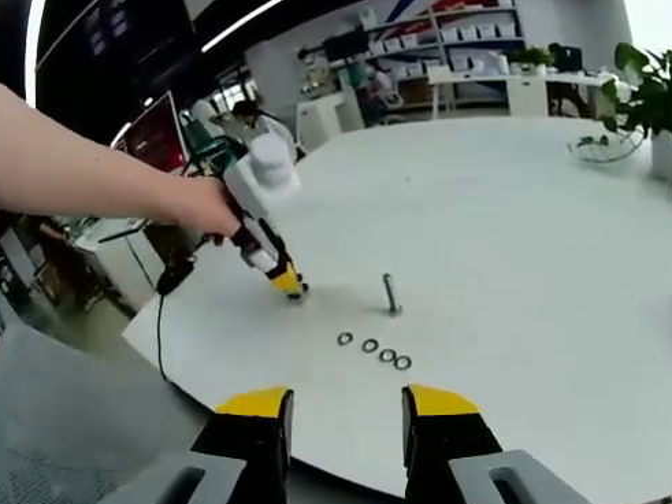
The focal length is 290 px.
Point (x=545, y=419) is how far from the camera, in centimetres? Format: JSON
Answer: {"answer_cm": 17.5}
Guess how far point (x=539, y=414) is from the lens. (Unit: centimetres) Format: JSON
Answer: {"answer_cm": 18.2}
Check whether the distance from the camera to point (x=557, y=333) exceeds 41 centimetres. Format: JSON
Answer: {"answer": false}
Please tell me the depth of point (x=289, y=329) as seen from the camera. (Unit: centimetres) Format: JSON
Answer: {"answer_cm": 37.9}
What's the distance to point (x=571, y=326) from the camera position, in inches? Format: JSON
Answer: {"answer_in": 9.2}
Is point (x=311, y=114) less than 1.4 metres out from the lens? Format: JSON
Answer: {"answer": false}
